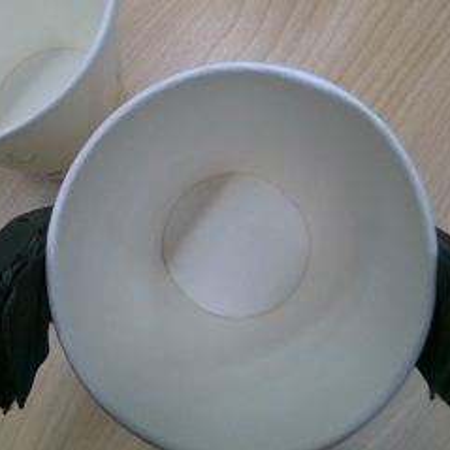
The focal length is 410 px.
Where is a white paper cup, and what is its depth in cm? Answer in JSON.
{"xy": [241, 249], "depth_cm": 13.4}
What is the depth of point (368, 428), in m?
0.149
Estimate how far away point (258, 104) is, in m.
0.087
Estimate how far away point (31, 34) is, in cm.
15.6
